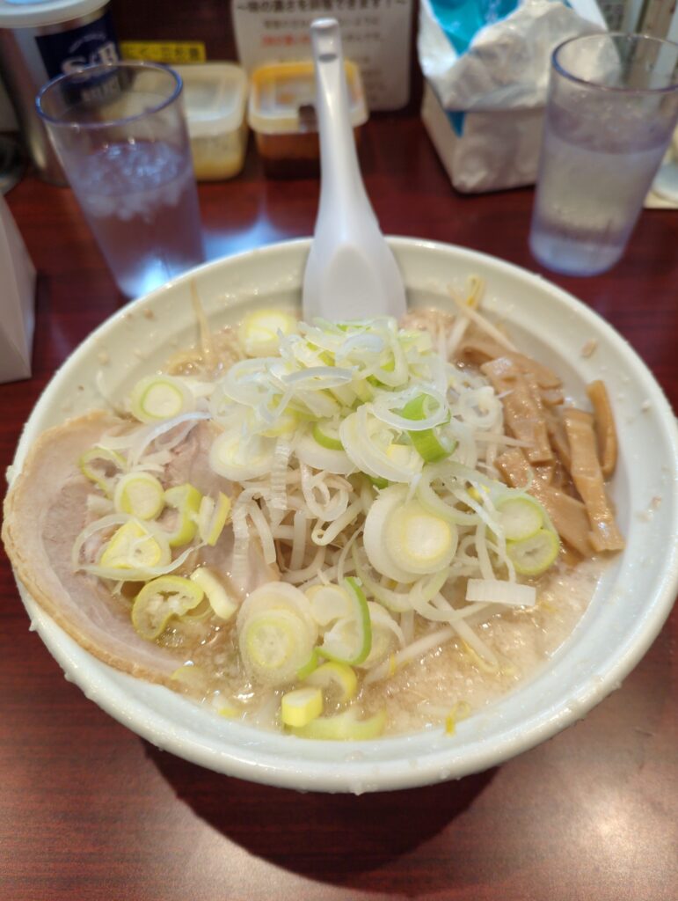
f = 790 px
[request] From end to end, how long is the spoon handle @ [336, 128] in cm?
[reply] Looks like 9.6 cm.
[request] Could a parallel gripper set to 3 cm close around the drinking glass @ [127, 166]? (yes/no)
[reply] no
[request] Based on this photo, what's the distance between the clear plastic container @ [295, 115] and the sliced green onion @ [344, 727] in cm?
[reply] I get 35.3 cm.
[request] Can I get the width of the clear plastic container @ [295, 115] in cm?
[reply] Just about 8.1 cm.
[request] Estimate the physical length of the sliced green onion @ [344, 727] from the picture. Answer in cm.
[reply] I make the sliced green onion @ [344, 727] about 3.1 cm.
[request] How wide is the spoon handle @ [336, 128] where the fingers would close on it in cm?
[reply] Close to 1.5 cm.
